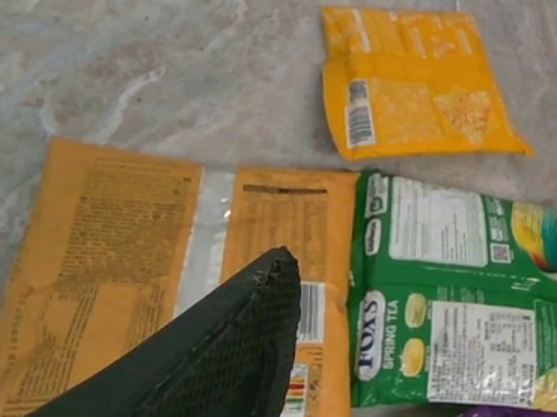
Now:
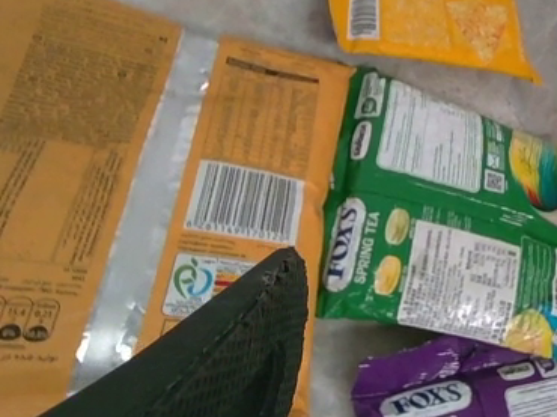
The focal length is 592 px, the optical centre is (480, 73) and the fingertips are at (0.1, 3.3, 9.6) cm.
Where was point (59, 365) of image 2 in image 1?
out of view
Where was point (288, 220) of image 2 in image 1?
[314, 320]
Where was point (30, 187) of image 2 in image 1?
[90, 328]
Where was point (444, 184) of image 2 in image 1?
[454, 263]
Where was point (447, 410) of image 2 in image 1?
out of view
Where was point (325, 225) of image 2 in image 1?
[350, 319]
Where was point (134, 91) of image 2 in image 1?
[168, 229]
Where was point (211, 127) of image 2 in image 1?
[237, 248]
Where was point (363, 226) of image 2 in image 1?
[385, 315]
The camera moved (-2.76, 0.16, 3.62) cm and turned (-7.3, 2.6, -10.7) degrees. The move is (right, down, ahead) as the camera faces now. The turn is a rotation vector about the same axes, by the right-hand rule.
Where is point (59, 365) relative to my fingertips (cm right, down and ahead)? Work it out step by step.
In image 1: out of view, so can't triangulate
Estimated depth ≈ 19.5 cm
Right of the camera ≈ -14.1 cm
Down from the camera ≈ 9.7 cm
Offset = (right, down, depth) - fingertips = (-14.1, 9.7, 19.5) - (0.1, 3.3, 9.6) = (-14.2, 6.4, 9.9) cm
Between the fingers? no
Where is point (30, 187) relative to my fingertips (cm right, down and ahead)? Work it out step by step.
In image 1: (90, 328)
Lens distortion: too large to triangulate
Estimated depth ≈ 21.3 cm
Right of the camera ≈ -16.4 cm
Down from the camera ≈ 4.1 cm
Offset = (right, down, depth) - fingertips = (-16.4, 4.1, 21.3) - (0.1, 3.3, 9.6) = (-16.5, 0.8, 11.7) cm
Between the fingers? no
